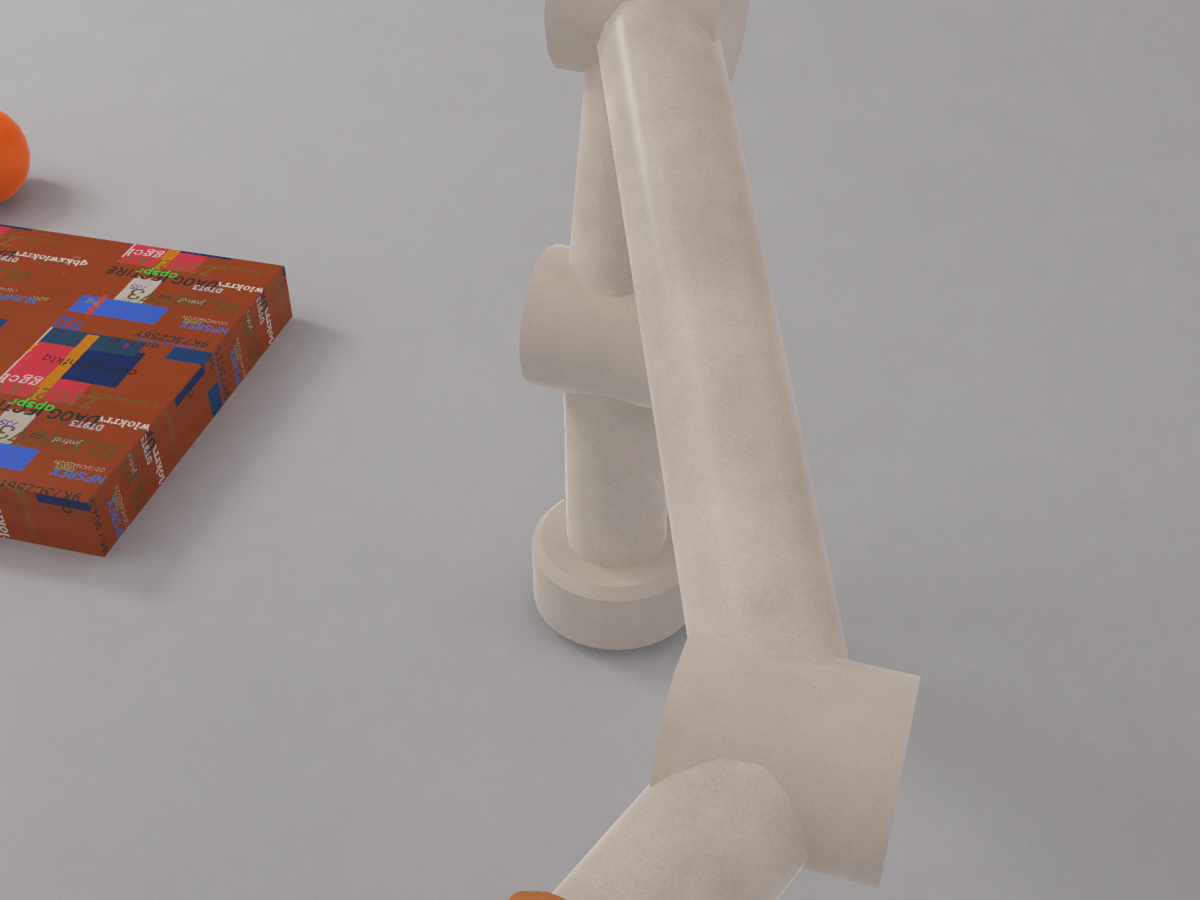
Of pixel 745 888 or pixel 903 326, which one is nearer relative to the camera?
pixel 745 888

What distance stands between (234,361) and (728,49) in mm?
337

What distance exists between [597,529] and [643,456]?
3.9 cm

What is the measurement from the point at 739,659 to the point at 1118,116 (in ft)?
2.403

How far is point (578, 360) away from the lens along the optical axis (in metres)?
0.508

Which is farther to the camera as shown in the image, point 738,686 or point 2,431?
point 2,431

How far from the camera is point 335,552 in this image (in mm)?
633

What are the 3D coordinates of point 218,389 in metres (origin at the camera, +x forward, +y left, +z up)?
(0.707, 0.185, 0.029)

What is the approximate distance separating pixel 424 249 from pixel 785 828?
1.815 ft

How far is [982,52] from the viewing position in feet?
3.413

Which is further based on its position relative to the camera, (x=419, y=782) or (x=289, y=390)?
(x=289, y=390)

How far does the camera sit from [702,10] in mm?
456

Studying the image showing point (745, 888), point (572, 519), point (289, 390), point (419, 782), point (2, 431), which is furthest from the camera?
point (289, 390)

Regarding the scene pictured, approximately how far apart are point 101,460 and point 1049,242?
530 millimetres

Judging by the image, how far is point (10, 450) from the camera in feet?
2.087

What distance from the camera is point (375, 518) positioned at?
2.133 ft

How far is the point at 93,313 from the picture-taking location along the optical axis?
0.721 meters

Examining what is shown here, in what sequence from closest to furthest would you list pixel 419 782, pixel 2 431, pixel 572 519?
pixel 419 782 → pixel 572 519 → pixel 2 431

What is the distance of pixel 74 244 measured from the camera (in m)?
0.772

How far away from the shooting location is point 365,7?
1.107 meters

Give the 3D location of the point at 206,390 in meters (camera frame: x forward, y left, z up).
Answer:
(0.695, 0.188, 0.028)

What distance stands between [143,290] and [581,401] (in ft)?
1.026

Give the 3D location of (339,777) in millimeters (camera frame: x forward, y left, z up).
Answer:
(538, 96, -121)
